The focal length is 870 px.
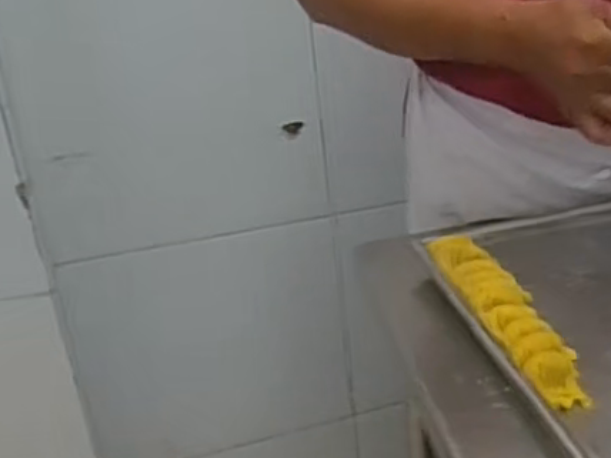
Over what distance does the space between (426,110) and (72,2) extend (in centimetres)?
51.9

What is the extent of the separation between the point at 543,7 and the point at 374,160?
2.251 feet

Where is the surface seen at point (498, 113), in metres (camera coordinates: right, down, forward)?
(0.210, -0.127, 0.930)

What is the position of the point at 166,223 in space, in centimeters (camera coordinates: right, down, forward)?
(-19.7, -1.1, 143.6)

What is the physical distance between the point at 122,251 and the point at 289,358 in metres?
0.339

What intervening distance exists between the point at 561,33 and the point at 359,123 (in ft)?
2.228

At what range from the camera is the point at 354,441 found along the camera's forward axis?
1.636 m

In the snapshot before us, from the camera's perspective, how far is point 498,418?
2.207 ft

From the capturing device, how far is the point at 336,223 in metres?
1.441

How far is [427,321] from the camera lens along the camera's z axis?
0.798m

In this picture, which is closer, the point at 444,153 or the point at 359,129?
the point at 444,153

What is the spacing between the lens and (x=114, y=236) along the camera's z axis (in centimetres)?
142.0

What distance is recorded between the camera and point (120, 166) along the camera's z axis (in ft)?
4.514

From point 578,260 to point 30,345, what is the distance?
2.726 ft

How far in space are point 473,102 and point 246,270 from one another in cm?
65.6

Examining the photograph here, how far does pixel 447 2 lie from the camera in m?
0.794

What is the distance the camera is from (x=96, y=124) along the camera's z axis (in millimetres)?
1336

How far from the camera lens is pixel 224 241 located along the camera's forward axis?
4.831ft

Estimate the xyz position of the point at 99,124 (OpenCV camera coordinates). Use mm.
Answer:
(-272, -149, 1334)
